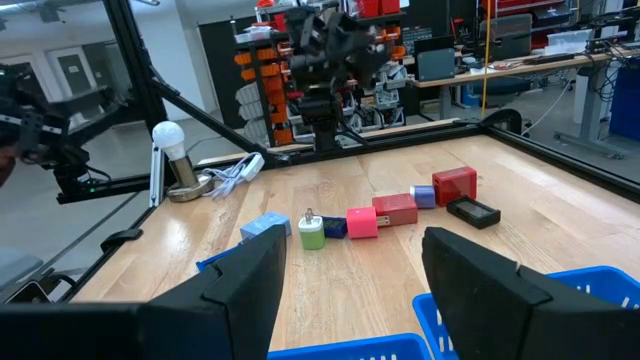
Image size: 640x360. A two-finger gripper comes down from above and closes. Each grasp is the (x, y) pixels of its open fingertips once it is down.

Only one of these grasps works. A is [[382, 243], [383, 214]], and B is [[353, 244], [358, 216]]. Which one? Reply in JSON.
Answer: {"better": "B", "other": "slips"}

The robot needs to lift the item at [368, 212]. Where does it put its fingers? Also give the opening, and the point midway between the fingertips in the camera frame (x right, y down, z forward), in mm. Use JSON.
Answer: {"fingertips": [[333, 234], [392, 226]], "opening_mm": 78, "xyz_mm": [55, 64, 428]}

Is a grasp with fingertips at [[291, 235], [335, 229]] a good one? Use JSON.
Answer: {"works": true}

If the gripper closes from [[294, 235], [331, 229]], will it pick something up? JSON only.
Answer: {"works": true}

